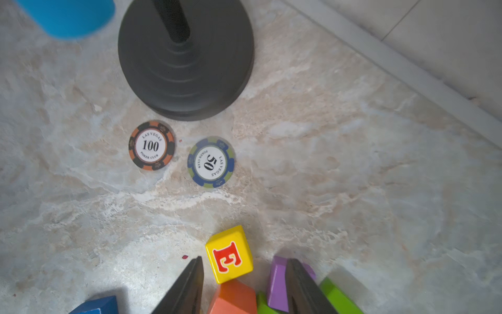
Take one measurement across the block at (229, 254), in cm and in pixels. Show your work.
Real span ≈ 3.0 cm
Edge pixels: (210, 261), (249, 248)
Span in the image = √((249 − 210)² + (261 − 248)²) = 41 px
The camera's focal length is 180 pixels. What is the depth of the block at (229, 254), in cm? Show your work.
Depth = focal length × real span ÷ span in the image = 180 × 3.0 ÷ 41 = 13.2 cm
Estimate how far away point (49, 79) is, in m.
0.171
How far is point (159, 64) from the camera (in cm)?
14.7
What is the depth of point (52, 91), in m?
0.170
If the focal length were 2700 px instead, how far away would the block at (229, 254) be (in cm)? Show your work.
Depth = focal length × real span ÷ span in the image = 2700 × 3.0 ÷ 41 = 197.6 cm
